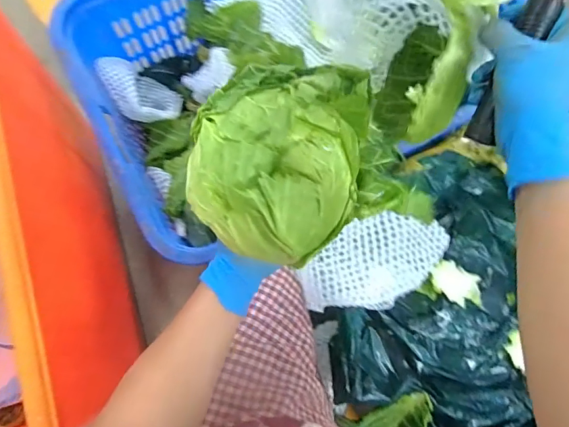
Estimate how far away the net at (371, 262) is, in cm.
57.4
